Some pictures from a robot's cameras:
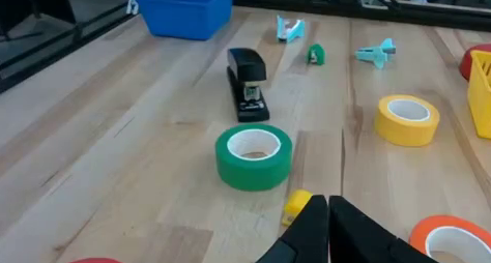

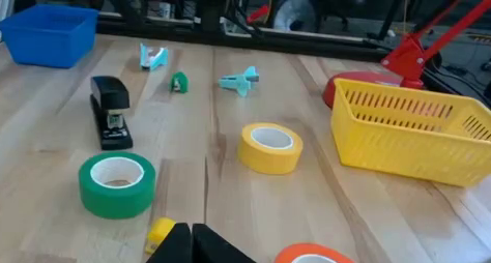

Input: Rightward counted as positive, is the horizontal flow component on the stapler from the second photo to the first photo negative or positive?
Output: positive
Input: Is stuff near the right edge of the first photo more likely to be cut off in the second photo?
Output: no
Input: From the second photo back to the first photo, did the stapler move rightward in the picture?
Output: yes
